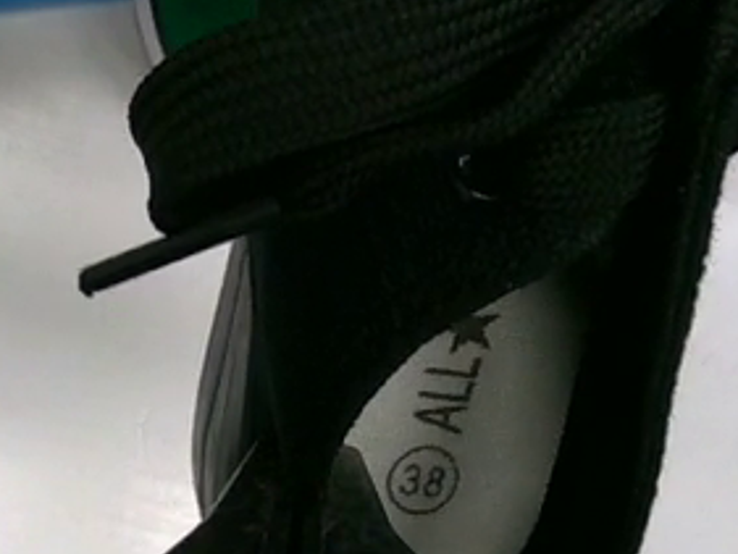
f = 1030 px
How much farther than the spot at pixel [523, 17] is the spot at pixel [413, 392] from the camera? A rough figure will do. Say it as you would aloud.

forty millimetres

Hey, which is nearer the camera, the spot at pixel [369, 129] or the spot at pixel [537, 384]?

the spot at pixel [369, 129]

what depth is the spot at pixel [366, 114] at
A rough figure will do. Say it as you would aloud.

one hundred one millimetres

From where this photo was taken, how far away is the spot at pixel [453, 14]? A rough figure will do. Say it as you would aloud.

one hundred one millimetres

